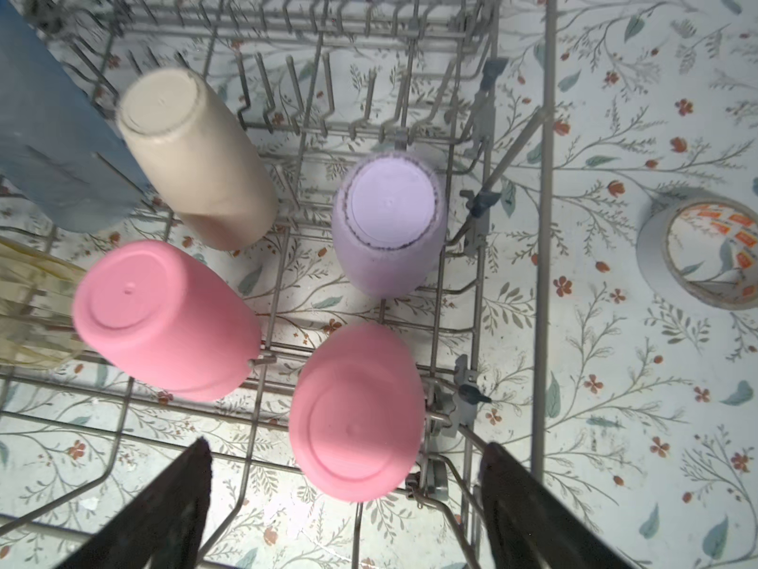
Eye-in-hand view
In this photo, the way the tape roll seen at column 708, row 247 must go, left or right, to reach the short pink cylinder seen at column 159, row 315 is left.
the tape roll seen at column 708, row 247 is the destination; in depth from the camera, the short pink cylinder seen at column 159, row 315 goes farther
